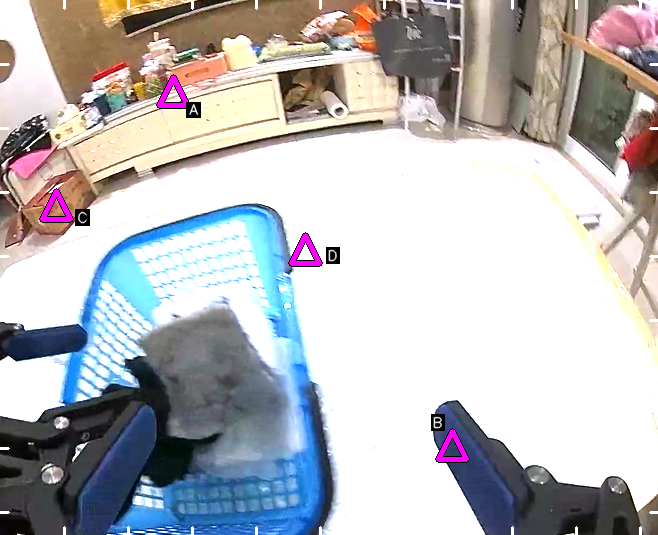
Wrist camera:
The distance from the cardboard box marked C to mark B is 73 in.
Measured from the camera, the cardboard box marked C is 49 in away.
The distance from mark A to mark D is 53 in.
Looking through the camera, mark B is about 4 in away.
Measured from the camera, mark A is 50 in away.
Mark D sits 18 in from the camera.
